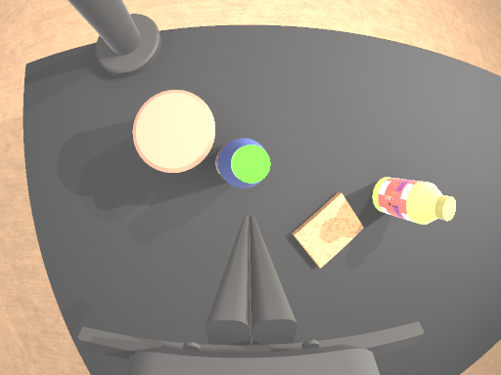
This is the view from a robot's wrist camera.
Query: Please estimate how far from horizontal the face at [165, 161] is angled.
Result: approx. 0°
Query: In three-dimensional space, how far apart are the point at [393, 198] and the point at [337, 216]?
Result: approx. 8.6 centimeters
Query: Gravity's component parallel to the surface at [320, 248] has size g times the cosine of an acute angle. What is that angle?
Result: approx. 90°
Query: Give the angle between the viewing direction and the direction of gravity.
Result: approx. 11°
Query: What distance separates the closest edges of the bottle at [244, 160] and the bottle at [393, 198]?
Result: approx. 19.6 centimeters
